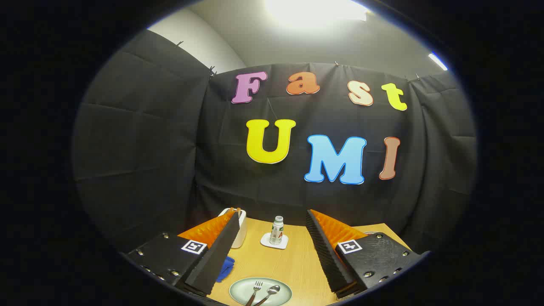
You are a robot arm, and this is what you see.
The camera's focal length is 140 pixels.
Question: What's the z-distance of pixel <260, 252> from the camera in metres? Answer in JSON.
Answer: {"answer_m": 0.458}

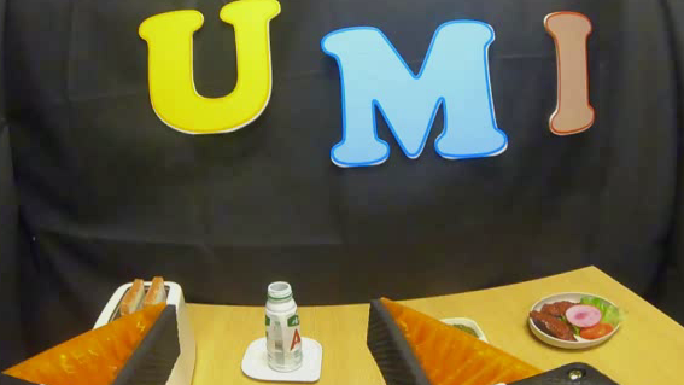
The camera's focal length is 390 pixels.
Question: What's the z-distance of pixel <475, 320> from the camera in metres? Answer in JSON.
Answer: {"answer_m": 0.749}

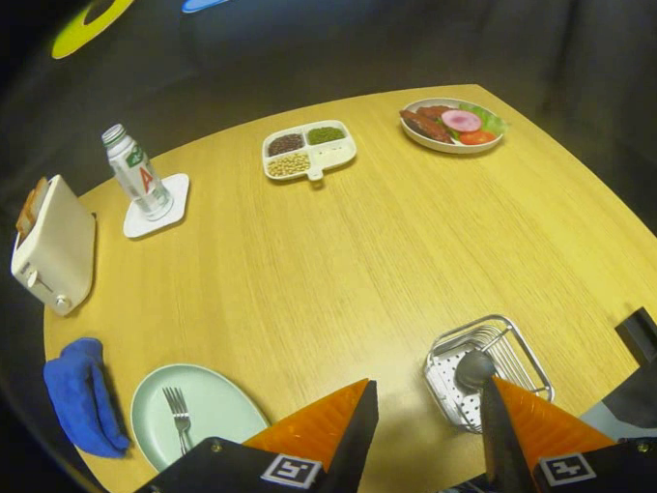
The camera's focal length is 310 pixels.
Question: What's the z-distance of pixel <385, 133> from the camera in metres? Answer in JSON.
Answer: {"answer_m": 0.566}

